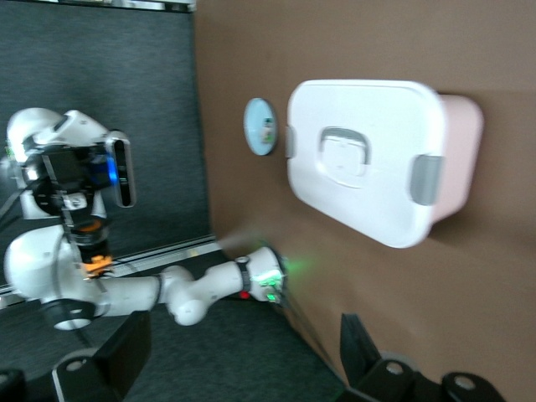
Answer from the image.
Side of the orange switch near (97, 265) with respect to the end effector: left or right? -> Left
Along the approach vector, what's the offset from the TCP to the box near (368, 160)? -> 34.1 centimetres
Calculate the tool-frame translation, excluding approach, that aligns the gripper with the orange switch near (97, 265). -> 20.3 centimetres left, 4.6 centimetres down
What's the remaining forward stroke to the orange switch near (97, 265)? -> 23.7 centimetres
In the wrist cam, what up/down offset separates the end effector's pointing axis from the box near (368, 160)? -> 8.5 centimetres up
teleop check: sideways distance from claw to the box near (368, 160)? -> 16.5 centimetres right
